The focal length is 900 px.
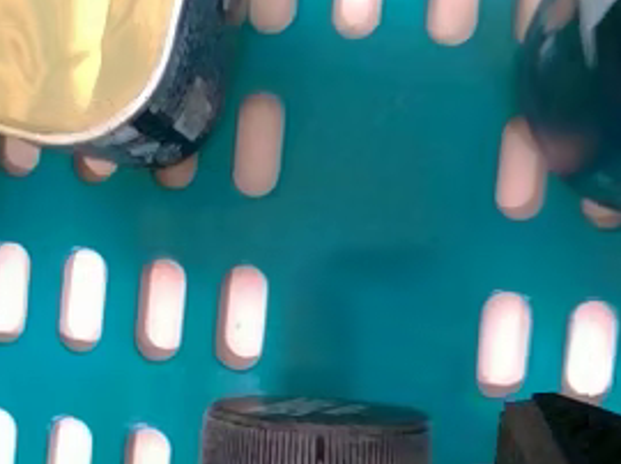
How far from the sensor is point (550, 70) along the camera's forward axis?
0.155 metres

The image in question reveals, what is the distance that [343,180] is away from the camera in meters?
0.193

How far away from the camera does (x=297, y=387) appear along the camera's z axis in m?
0.191

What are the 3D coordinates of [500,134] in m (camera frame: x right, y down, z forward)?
(0.039, -0.020, 0.191)

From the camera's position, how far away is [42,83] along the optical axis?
0.149 m

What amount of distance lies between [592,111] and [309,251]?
0.071 m

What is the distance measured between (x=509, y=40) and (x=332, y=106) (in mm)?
39

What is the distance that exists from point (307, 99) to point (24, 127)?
66 millimetres

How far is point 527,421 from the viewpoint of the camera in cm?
11.3

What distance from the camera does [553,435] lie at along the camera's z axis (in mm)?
109

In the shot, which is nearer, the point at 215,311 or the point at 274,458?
the point at 274,458

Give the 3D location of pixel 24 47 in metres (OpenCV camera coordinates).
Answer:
(-0.047, -0.030, 0.150)

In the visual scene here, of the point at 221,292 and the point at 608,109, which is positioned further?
the point at 221,292

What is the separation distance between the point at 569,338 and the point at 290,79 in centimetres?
8.0

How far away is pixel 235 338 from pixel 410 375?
0.038 m

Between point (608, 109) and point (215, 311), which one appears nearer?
point (608, 109)

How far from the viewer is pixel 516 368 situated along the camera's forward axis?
187mm

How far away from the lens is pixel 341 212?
0.193 meters

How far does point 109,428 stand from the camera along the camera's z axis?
7.64 inches

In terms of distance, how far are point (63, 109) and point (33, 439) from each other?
0.084 m

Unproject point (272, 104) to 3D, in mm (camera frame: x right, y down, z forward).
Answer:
(-8, -27, 195)
